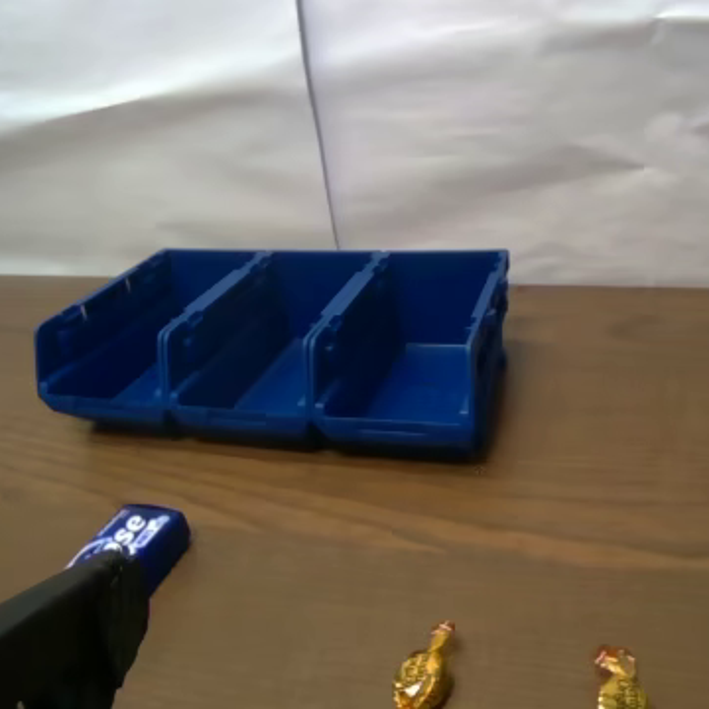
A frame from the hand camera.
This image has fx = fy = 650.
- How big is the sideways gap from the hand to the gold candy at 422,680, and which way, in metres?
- 0.014 meters to the left
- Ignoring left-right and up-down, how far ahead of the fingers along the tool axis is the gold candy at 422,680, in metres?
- around 0.092 meters
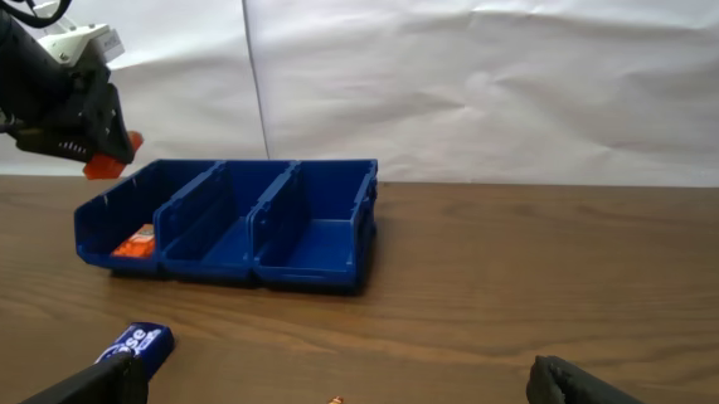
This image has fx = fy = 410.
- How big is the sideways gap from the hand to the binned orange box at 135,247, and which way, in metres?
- 0.227 meters to the left
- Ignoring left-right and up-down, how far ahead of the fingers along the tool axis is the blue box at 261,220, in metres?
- around 0.269 meters
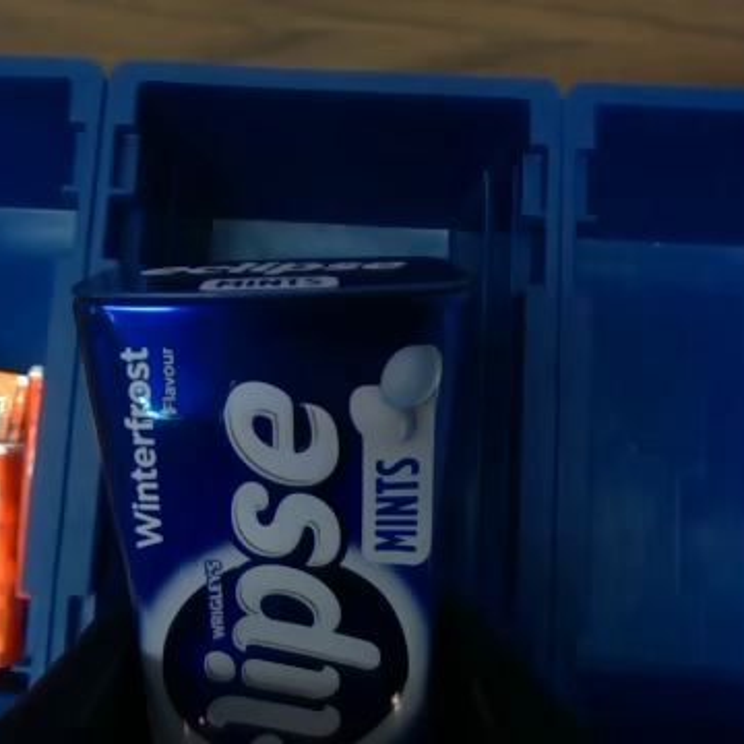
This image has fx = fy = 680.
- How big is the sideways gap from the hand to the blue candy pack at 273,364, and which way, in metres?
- 0.003 meters to the left
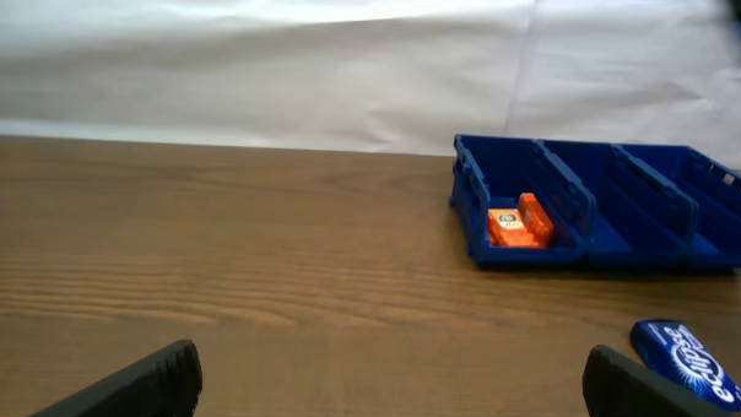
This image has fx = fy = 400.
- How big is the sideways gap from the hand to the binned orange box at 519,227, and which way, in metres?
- 0.116 meters to the right
